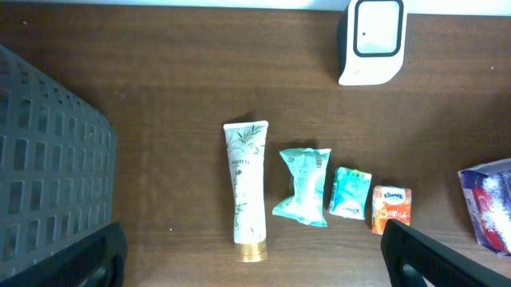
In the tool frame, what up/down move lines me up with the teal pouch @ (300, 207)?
down: 7.1 in

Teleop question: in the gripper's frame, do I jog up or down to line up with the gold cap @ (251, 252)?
down

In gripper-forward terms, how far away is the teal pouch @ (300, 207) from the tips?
approximately 9.1 in

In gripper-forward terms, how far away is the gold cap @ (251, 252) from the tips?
approximately 7.8 in

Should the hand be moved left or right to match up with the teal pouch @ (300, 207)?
right

